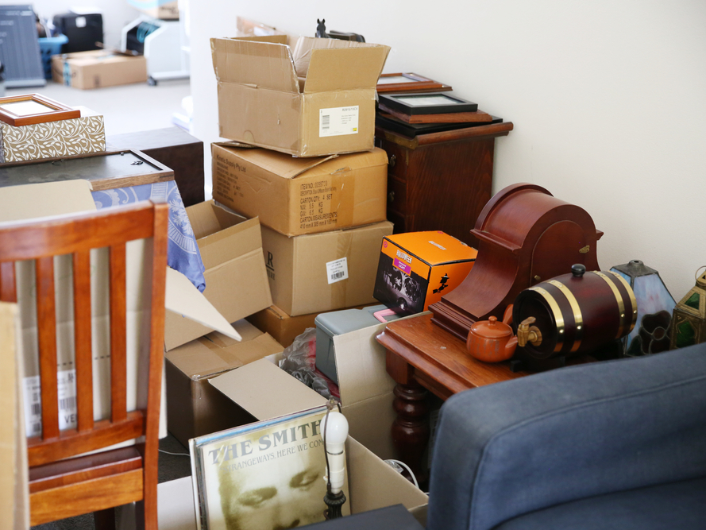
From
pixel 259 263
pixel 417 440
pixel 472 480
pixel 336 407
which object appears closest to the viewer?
pixel 472 480

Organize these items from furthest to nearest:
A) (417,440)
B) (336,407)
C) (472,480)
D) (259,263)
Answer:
(259,263), (417,440), (336,407), (472,480)

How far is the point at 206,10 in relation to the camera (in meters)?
3.79

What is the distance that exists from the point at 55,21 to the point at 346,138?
236 inches

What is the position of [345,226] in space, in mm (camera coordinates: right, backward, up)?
(-24, -2088, 117)

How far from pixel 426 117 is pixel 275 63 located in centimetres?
46

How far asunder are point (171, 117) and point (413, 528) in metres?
4.74

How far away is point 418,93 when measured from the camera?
219 cm

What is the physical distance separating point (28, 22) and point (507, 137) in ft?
18.8

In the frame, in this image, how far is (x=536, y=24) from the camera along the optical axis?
196cm

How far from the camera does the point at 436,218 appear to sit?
7.09ft

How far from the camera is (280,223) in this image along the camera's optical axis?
79.5 inches

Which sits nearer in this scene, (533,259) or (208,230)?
(533,259)

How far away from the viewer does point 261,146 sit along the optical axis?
209cm

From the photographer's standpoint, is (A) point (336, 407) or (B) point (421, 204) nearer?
(A) point (336, 407)

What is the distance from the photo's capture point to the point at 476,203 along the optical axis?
221cm

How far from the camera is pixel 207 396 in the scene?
1.89m

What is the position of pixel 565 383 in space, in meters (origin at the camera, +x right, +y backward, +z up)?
(0.35, -1.14, -0.20)

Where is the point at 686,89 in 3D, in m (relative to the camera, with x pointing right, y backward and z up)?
(0.79, -1.64, 0.42)

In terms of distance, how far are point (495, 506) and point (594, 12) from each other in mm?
1333

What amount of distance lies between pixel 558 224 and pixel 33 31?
6.26m

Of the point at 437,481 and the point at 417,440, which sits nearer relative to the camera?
the point at 437,481

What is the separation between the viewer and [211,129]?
389cm
